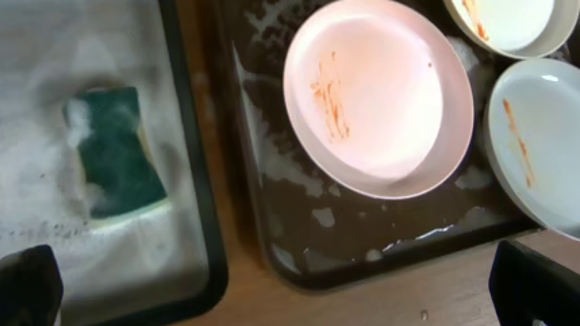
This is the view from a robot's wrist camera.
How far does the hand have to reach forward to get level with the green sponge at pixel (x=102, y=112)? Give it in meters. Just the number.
0.20
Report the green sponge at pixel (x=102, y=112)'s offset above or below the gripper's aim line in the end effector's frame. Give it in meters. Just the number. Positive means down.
0.06
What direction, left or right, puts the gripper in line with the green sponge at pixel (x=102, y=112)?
left
